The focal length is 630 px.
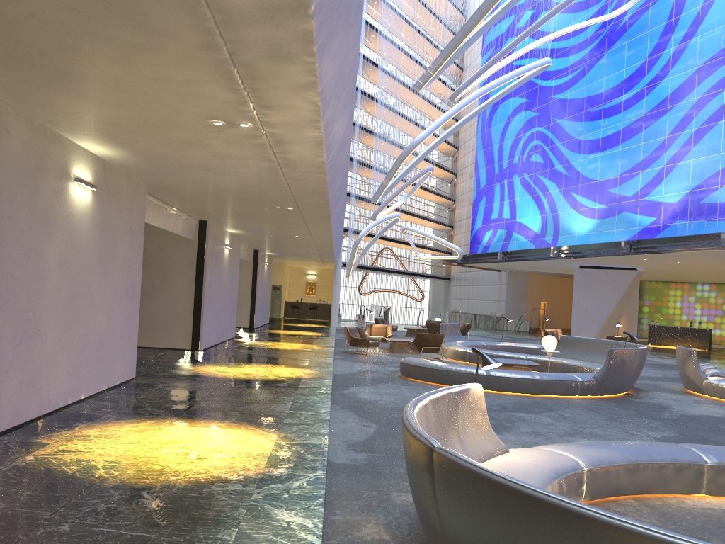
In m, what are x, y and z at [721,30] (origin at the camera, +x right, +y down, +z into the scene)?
(14.16, -10.39, 24.78)

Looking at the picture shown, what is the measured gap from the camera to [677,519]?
17.0 feet

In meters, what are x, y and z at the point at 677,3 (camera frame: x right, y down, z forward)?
(13.52, -12.46, 26.95)

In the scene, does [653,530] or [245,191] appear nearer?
[653,530]

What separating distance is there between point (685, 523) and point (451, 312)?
55.8m

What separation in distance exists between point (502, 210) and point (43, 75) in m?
35.8

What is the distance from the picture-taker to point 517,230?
37.5 meters

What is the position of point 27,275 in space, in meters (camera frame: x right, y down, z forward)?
(-3.76, -0.20, 7.05)

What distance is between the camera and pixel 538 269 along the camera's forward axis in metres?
40.3

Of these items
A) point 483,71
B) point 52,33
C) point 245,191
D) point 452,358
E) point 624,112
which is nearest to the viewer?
point 52,33

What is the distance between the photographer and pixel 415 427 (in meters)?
3.45

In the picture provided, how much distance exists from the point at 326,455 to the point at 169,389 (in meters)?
4.52

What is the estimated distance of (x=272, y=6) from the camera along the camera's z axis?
12.8 ft

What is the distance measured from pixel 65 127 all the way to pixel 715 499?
26.0ft

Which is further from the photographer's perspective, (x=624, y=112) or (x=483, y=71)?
(x=624, y=112)

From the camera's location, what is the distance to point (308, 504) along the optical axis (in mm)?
5041

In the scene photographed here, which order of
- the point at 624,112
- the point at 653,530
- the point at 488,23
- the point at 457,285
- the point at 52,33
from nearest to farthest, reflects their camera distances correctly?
the point at 653,530, the point at 52,33, the point at 488,23, the point at 624,112, the point at 457,285

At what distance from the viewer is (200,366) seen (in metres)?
13.3

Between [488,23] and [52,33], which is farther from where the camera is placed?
[488,23]

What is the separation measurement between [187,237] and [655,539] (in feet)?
48.8

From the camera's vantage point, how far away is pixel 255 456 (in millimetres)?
6401

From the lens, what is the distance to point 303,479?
570cm

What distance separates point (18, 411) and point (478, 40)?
2279 inches
